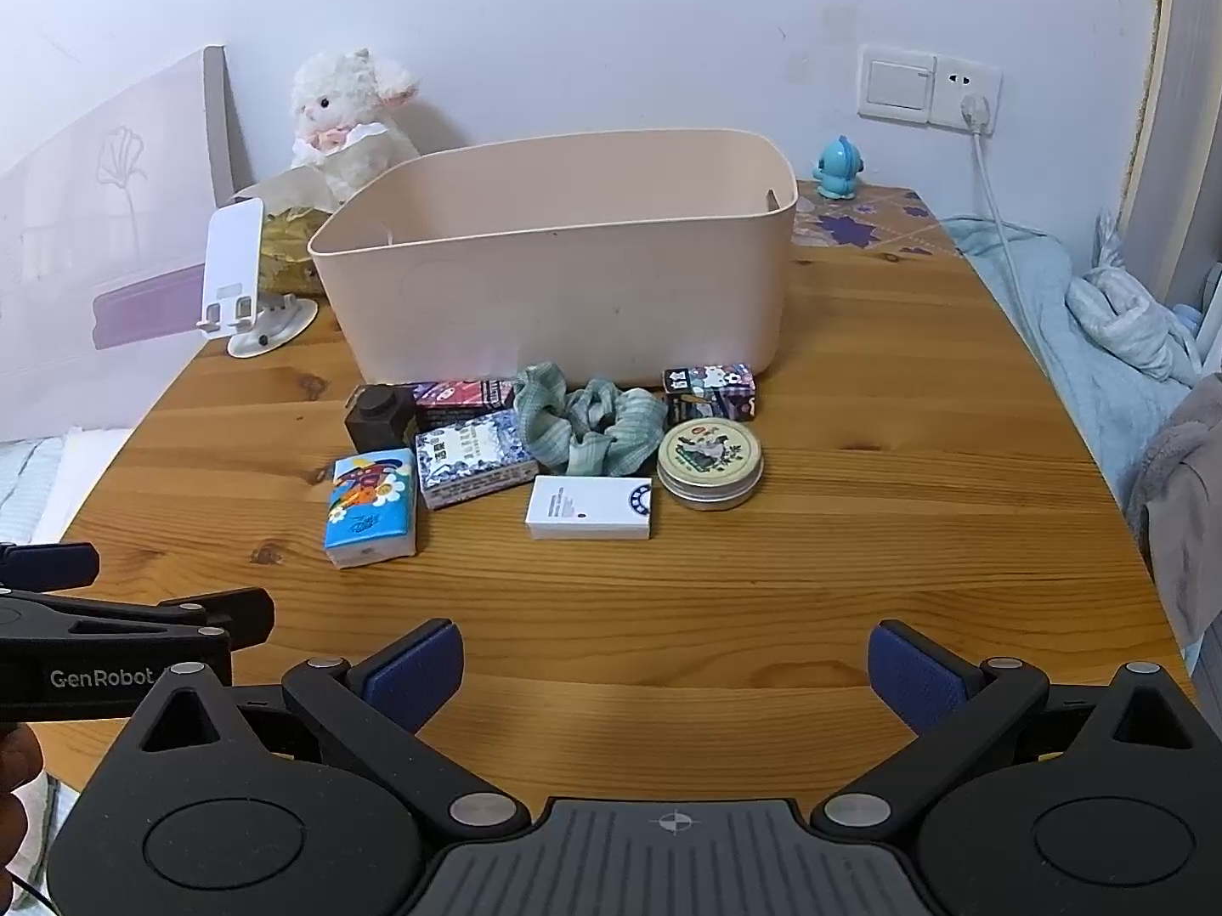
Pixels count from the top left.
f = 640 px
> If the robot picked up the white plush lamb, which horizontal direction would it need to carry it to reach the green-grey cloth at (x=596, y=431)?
Right.
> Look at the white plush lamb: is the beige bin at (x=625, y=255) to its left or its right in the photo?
Right.
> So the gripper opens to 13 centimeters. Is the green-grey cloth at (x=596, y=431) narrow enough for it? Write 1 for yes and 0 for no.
1
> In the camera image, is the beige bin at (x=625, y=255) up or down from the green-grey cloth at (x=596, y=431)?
Up.
